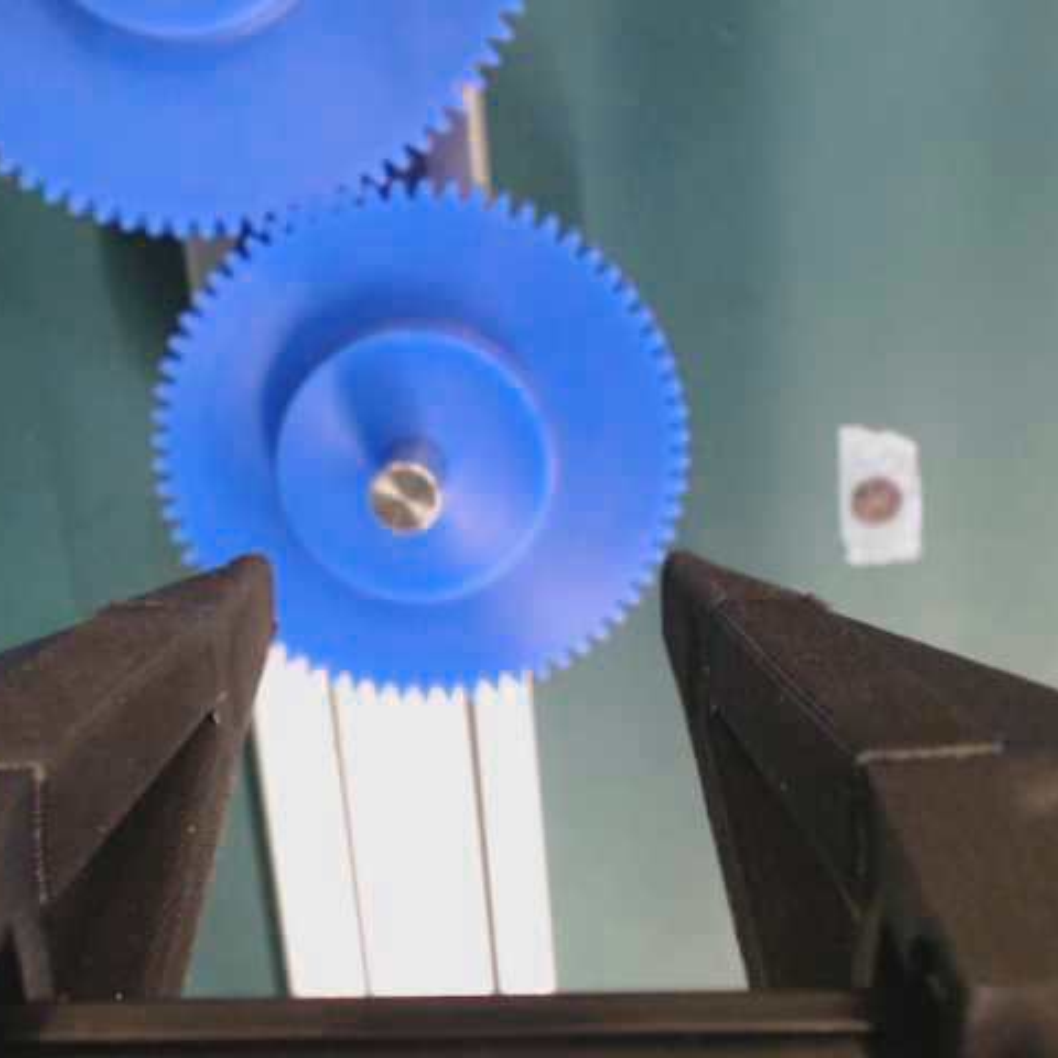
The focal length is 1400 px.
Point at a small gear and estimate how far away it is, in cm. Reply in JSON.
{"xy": [417, 395], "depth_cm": 25.6}
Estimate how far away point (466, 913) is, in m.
0.331
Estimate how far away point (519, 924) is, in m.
0.332
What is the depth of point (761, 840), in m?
0.133
